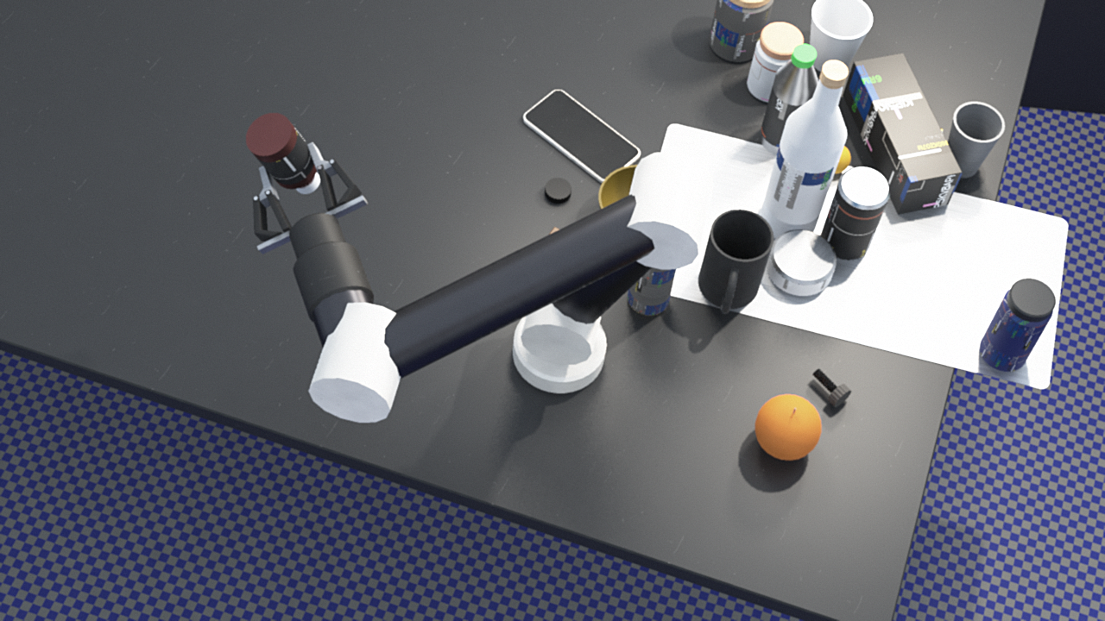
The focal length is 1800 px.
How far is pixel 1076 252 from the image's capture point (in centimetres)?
317.7

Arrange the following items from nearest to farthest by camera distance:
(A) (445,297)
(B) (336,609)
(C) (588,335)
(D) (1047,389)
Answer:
1. (A) (445,297)
2. (C) (588,335)
3. (B) (336,609)
4. (D) (1047,389)

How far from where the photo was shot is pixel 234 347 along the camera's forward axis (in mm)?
2197

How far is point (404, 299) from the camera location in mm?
2251

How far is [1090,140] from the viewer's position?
3.32 meters

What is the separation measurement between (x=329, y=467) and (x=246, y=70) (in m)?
0.71

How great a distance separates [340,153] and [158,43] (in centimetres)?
31.0

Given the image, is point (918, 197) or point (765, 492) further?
point (918, 197)

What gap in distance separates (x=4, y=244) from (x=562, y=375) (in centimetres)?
72.0

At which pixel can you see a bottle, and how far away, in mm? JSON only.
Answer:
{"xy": [282, 153], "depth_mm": 1947}

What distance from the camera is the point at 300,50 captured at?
2454 millimetres

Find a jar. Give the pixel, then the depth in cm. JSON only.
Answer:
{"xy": [1018, 324], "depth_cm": 216.4}

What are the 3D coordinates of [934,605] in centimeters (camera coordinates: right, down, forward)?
(59.2, 45.7, 279.3)

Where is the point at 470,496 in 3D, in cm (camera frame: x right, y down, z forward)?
(-9.6, 21.8, 211.2)

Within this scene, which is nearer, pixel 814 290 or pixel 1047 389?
pixel 814 290

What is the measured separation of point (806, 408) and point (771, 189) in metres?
0.31

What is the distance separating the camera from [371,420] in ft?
6.15

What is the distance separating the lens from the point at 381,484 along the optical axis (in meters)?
2.83

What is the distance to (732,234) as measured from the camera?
227.0 cm
